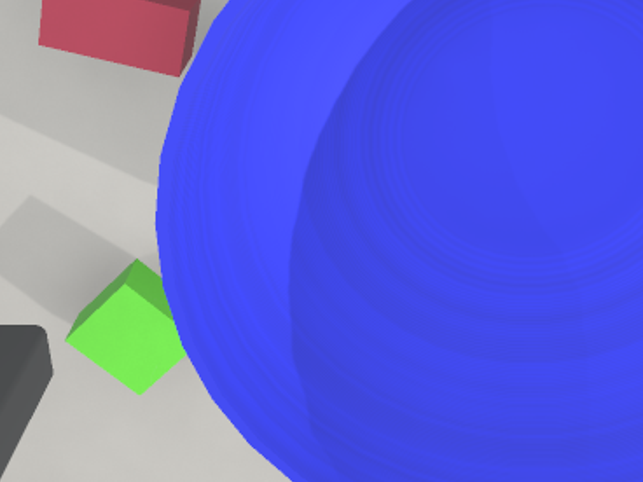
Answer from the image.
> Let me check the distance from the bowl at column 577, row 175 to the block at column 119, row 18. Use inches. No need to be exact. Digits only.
6
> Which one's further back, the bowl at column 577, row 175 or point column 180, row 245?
bowl at column 577, row 175
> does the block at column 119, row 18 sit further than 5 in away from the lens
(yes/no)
Yes
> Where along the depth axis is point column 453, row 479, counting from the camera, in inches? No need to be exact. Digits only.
11
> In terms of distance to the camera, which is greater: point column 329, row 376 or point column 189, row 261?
point column 329, row 376
